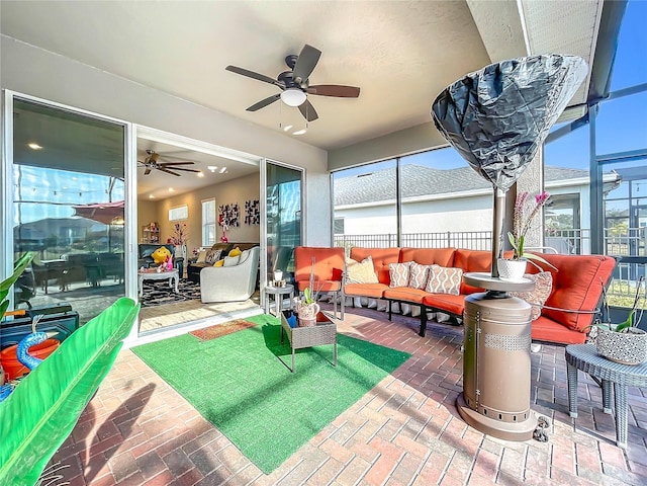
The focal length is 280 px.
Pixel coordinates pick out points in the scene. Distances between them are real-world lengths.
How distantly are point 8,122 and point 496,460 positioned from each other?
4.52 m

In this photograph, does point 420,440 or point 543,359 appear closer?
point 420,440

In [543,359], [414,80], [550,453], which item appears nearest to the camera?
[550,453]

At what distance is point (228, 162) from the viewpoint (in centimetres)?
640

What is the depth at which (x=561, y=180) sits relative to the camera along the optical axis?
4004mm

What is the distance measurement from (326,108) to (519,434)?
4.04 m

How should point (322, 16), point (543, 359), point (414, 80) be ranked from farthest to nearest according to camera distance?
point (414, 80) > point (543, 359) > point (322, 16)

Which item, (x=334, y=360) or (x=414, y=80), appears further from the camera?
(x=414, y=80)

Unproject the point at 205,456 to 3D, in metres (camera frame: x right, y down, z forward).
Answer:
(-0.66, 1.18, 1.55)

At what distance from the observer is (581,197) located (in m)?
3.88

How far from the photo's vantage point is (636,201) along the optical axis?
3.31m

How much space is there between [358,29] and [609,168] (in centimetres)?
346

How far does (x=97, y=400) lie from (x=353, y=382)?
1963 millimetres

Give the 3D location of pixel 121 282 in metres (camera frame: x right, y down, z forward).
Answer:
(-2.30, 0.45, 3.18)

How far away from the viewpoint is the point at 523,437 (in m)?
1.66

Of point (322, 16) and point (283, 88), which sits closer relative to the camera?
point (322, 16)

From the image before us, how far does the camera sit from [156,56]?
112 inches

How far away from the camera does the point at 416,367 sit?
102 inches

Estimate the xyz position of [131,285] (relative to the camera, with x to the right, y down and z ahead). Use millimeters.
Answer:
(-2208, 484, 3221)

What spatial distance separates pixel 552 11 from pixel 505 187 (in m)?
1.29

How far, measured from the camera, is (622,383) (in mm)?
1541

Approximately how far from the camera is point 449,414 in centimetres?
191

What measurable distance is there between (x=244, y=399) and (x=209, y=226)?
306 inches
